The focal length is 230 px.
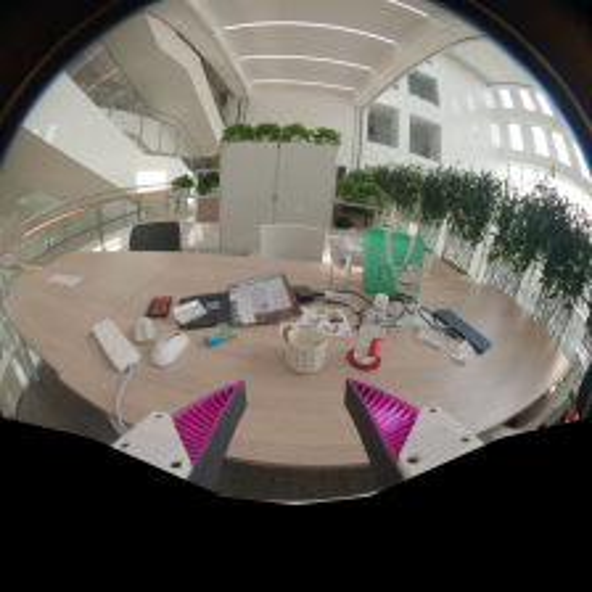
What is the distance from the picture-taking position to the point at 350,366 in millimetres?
498

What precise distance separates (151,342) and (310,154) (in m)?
2.858

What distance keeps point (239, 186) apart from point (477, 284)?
2.807 meters

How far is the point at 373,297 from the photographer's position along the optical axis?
0.835 metres

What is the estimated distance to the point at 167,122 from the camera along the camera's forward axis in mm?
3400

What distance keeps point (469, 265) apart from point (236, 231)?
10.668 ft

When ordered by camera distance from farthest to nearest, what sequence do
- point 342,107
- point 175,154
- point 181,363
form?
point 342,107, point 175,154, point 181,363

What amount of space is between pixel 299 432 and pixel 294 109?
742.0 centimetres

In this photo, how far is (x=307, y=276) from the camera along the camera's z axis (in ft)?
3.140

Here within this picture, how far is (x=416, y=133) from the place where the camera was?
4626 mm

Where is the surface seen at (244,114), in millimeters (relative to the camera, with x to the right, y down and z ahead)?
(-1618, -5486, 5278)

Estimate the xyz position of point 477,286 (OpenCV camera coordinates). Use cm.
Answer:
(111.7, -5.0, 110.8)

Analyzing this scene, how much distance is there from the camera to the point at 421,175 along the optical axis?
308.8 cm

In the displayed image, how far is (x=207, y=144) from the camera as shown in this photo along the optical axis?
501.2 centimetres

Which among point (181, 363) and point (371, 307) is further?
point (371, 307)

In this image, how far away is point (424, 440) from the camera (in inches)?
2.62

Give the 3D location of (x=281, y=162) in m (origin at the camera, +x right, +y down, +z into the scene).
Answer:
(-0.204, -1.680, 2.592)

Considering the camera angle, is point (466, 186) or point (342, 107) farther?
point (342, 107)

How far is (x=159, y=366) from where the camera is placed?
1.396ft

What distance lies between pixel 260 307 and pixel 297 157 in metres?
2.605

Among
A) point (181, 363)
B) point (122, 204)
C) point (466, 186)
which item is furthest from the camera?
point (122, 204)

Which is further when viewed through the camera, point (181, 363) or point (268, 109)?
point (268, 109)

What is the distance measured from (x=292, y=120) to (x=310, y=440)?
23.948 ft
